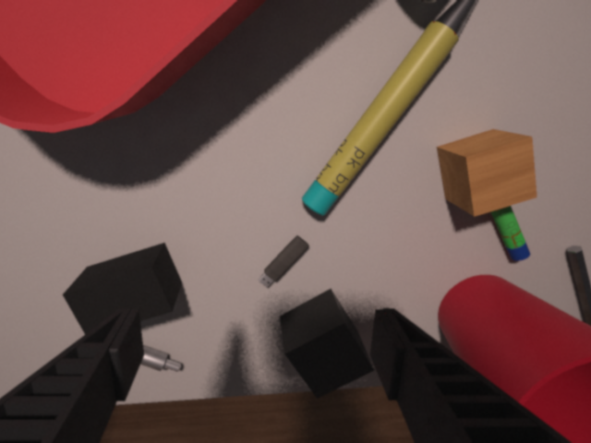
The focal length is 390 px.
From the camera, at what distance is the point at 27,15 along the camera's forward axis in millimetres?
176

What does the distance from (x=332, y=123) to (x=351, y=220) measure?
5.7 centimetres

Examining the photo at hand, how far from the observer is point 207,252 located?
230 mm

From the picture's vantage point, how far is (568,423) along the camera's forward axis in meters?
0.21

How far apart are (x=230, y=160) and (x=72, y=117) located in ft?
0.26

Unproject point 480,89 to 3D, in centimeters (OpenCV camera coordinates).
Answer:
(9.7, -7.0, 21.6)

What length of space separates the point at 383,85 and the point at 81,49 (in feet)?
0.50

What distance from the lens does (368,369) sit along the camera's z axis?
0.738 feet

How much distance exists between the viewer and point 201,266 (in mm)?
233

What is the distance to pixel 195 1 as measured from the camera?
0.600 feet

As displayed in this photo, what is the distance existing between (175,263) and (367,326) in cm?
12.9

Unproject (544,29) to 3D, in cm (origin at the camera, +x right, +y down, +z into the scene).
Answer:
(12.5, -9.7, 21.0)

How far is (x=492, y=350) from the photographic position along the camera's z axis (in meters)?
0.20

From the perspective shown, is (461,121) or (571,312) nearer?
(461,121)

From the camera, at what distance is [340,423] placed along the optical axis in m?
0.68
